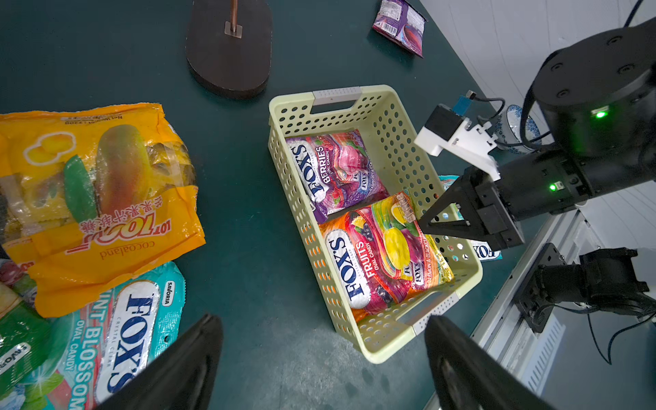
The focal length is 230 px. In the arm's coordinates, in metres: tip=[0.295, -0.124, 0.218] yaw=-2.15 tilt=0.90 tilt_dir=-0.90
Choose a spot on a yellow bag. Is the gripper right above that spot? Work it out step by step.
Yellow bag: at (99, 190)
Going straight down, the gripper lands at: (262, 305)
Error right in the picture ≈ -0.163 m
Error up in the picture ≈ 0.097 m
Picture right, in the arm's axes = (cos(yaw), sin(yaw)) = (cos(-2.15), sin(-2.15)) = (-0.547, -0.837)
Picture up, in the arm's axes = (-sin(yaw), cos(yaw)) = (0.837, -0.547)
Move = error right × picture right + error up × picture up = -0.163 × (-0.547, -0.837) + 0.097 × (0.837, -0.547) = (0.170, 0.083) m
New position = tip + move = (0.295, -0.124) + (0.170, 0.083) = (0.465, -0.041) m
Distance to move = √(0.170² + 0.083²) = 0.189 m
Lined up (within 0.02 m)? 0.189 ≥ 0.02, so no
